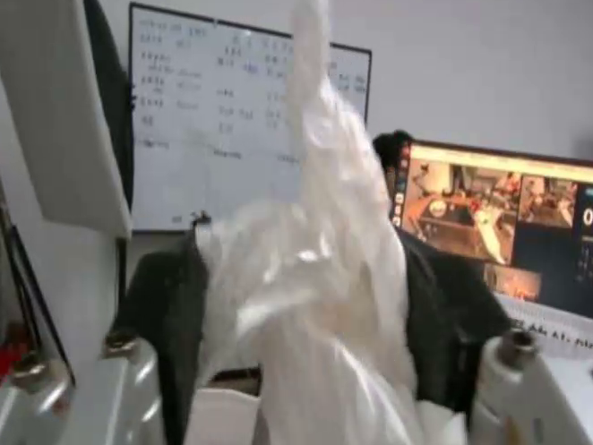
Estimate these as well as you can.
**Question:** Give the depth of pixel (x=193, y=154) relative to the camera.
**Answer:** roughly 2.79 metres

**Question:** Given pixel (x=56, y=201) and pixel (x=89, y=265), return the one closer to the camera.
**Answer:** pixel (x=56, y=201)

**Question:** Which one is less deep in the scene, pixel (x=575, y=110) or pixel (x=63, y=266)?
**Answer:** pixel (x=63, y=266)

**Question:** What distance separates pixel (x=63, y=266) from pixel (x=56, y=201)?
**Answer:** roughly 1.08 metres

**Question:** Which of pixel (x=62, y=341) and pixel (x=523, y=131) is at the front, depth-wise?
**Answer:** pixel (x=62, y=341)

